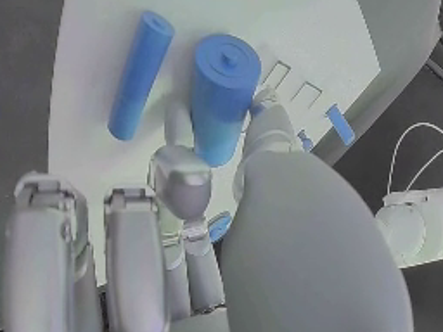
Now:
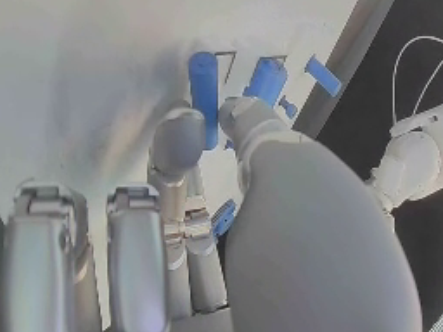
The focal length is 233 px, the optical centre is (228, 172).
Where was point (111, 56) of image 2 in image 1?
[208, 17]
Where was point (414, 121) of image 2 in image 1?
[406, 196]
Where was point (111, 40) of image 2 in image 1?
[213, 5]
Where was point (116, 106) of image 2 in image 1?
[192, 63]
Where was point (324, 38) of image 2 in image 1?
[347, 93]
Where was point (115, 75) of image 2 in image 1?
[203, 35]
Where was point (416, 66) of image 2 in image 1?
[415, 149]
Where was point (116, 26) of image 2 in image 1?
out of view
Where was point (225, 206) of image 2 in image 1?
[220, 216]
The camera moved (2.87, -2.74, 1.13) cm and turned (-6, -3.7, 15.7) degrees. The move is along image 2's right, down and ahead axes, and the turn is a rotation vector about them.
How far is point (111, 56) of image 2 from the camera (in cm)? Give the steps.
Same point in image 1: (208, 17)
Lens distortion: too large to triangulate
Depth: about 8.7 cm
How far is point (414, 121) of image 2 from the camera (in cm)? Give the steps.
Same point in image 1: (406, 196)
Lens distortion: too large to triangulate
Depth: about 32.4 cm
